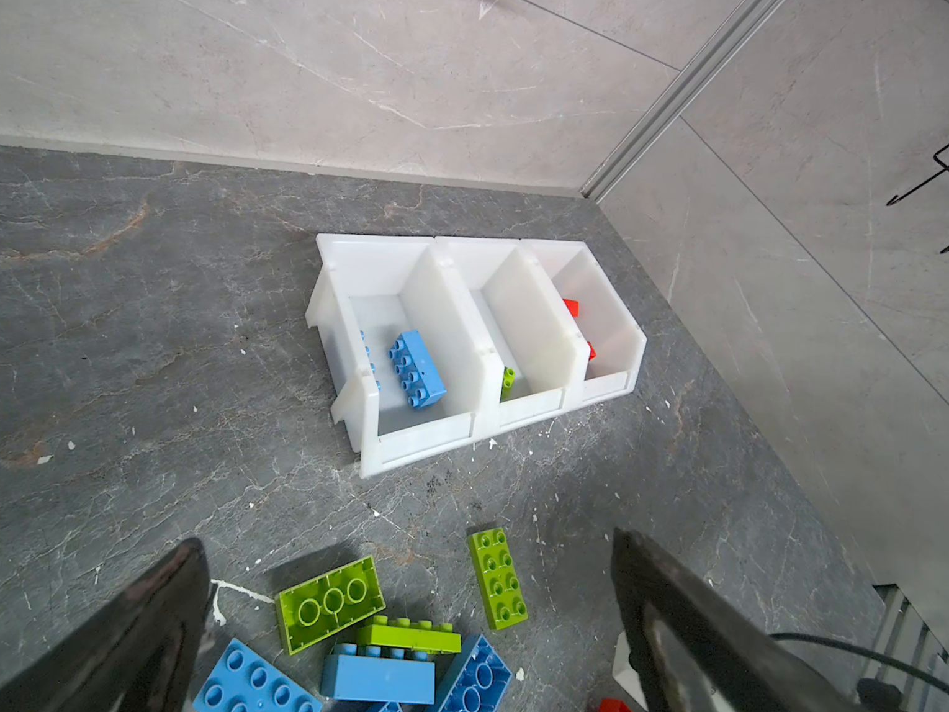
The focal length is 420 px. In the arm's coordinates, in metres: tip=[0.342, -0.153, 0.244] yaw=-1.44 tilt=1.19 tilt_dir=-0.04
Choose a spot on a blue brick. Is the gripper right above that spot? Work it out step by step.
Blue brick: pixel (477, 676)
Where the gripper would land: (270, 650)
Gap right in the image ≈ 0.140 m
Gap up in the image ≈ -0.012 m
Image right, in the arm's axes = (cos(yaw), sin(yaw)) = (cos(-1.44), sin(-1.44)) = (0.130, -0.991)
Image up, in the arm's axes = (-sin(yaw), cos(yaw)) = (0.991, 0.130)
Move = gap right × image right + gap up × image up = 0.140 × (0.130, -0.991) + (-0.012) × (0.991, 0.130) = (0.006, -0.140) m
New position = tip + move = (0.342, -0.153) + (0.006, -0.140) = (0.348, -0.293) m
Length of the move = √(0.006² + (-0.140)²) = 0.140 m
Lined up (within 0.02 m)? 0.140 ≥ 0.02, so no
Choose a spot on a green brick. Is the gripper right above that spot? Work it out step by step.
Green brick: pixel (419, 637)
Where the gripper would land: (270, 650)
Gap right in the image ≈ 0.088 m
Gap up in the image ≈ 0.006 m
Image right, in the arm's axes = (cos(yaw), sin(yaw)) = (cos(-1.44), sin(-1.44)) = (0.130, -0.991)
Image up, in the arm's axes = (-sin(yaw), cos(yaw)) = (0.991, 0.130)
Move = gap right × image right + gap up × image up = 0.088 × (0.130, -0.991) + 0.006 × (0.991, 0.130) = (0.017, -0.086) m
New position = tip + move = (0.342, -0.153) + (0.017, -0.086) = (0.359, -0.239) m
Length of the move = √(0.017² + (-0.086)²) = 0.088 m
Lined up (within 0.02 m)? 0.088 ≥ 0.02, so no
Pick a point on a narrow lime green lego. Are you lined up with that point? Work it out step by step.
Narrow lime green lego: pixel (320, 606)
Where the gripper would land: (270, 650)
Gap right in the image ≈ 0.025 m
Gap up in the image ≈ 0.020 m
Image right, in the arm's axes = (cos(yaw), sin(yaw)) = (cos(-1.44), sin(-1.44)) = (0.130, -0.991)
Image up, in the arm's axes = (-sin(yaw), cos(yaw)) = (0.991, 0.130)
Move = gap right × image right + gap up × image up = 0.025 × (0.130, -0.991) + 0.020 × (0.991, 0.130) = (0.023, -0.022) m
New position = tip + move = (0.342, -0.153) + (0.023, -0.022) = (0.365, -0.175) m
Length of the move = √(0.023² + (-0.022)²) = 0.032 m
Lined up (within 0.02 m)? 0.032 ≥ 0.02, so no
